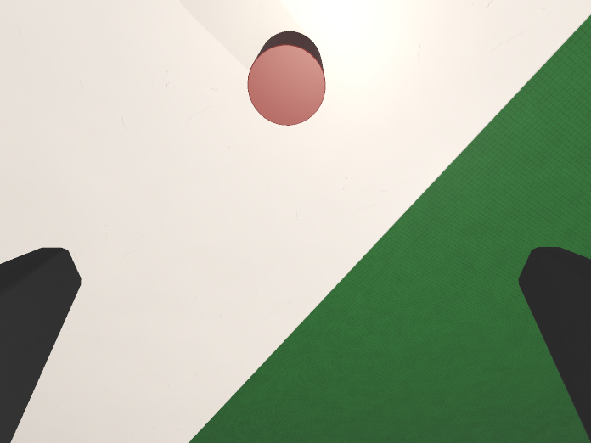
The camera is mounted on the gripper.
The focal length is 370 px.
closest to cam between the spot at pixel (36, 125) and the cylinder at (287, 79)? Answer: the cylinder at (287, 79)
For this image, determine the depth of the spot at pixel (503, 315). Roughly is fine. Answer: approx. 1.45m
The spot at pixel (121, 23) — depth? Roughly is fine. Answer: approx. 0.25m
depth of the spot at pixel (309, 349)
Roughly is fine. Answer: approx. 1.59m
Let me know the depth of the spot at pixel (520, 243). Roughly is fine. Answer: approx. 1.26m
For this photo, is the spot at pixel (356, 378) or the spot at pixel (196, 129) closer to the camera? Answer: the spot at pixel (196, 129)
